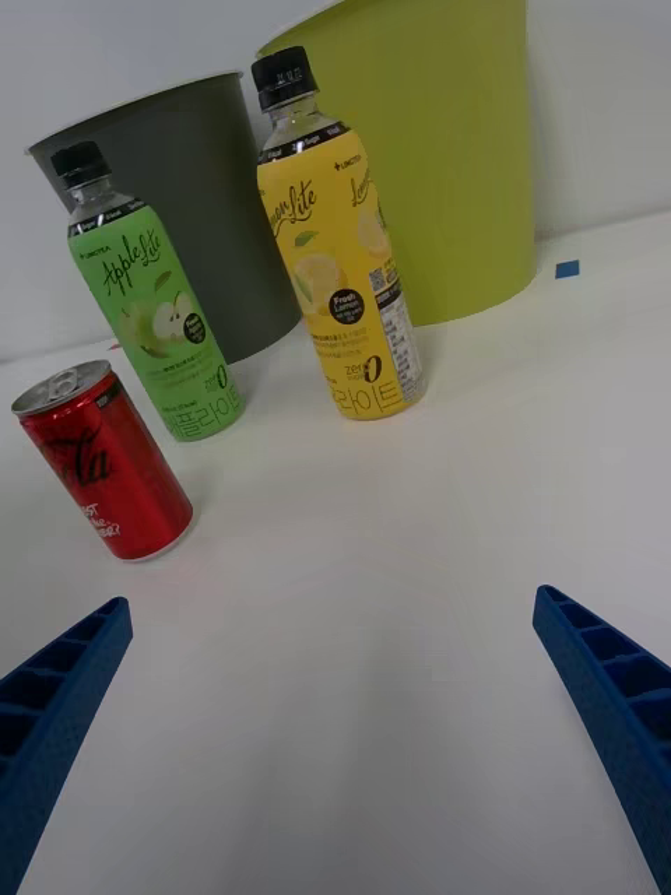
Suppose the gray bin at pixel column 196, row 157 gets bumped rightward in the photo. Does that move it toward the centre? yes
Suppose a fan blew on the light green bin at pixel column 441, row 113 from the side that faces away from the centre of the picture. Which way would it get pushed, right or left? left
